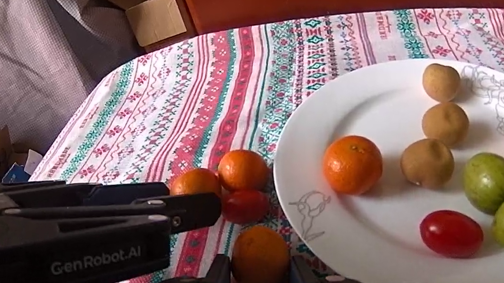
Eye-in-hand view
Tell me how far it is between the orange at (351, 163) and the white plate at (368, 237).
1.5 inches
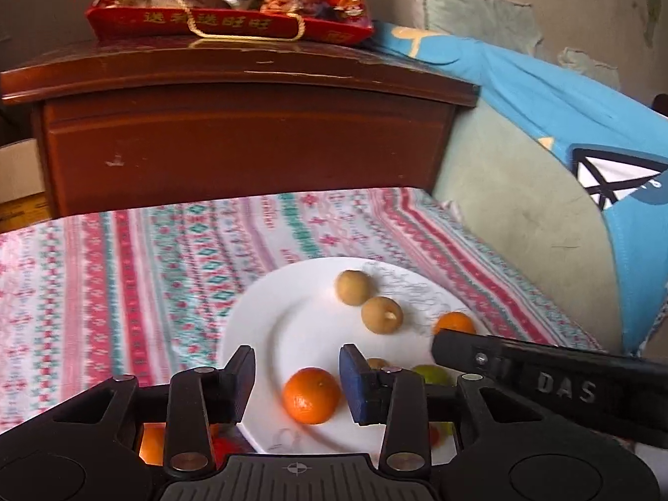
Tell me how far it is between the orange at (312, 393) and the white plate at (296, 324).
2.9 inches
